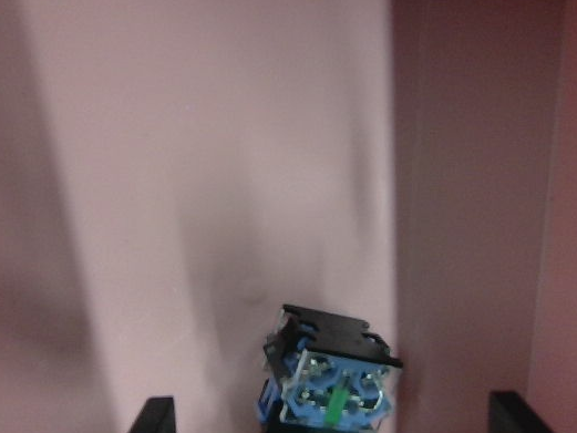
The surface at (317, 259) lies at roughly 0.168 metres from the camera.
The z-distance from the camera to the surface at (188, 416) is 0.176 metres.
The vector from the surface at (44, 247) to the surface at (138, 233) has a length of 0.027 metres.
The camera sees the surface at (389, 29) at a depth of 0.149 metres.
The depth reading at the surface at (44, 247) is 0.148 metres.
